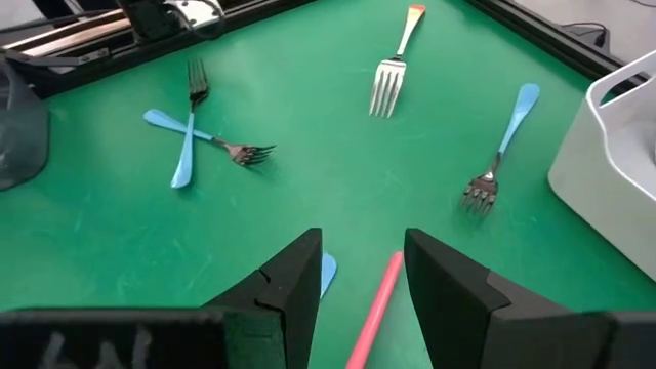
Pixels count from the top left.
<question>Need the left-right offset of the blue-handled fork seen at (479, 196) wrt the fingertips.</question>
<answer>105 millimeters to the right.</answer>
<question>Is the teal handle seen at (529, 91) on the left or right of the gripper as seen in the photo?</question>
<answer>Right.</answer>
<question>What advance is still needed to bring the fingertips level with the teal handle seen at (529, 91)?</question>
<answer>237 millimeters.</answer>
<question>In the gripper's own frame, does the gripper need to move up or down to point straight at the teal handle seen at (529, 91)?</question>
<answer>Up.</answer>
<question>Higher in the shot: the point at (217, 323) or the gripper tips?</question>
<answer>The gripper tips.</answer>
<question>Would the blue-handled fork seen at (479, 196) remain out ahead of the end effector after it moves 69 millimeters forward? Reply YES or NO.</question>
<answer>YES.</answer>
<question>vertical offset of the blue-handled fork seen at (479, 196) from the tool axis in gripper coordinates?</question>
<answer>44 millimeters down.</answer>
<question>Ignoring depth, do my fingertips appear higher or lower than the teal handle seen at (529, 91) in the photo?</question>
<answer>Lower.</answer>
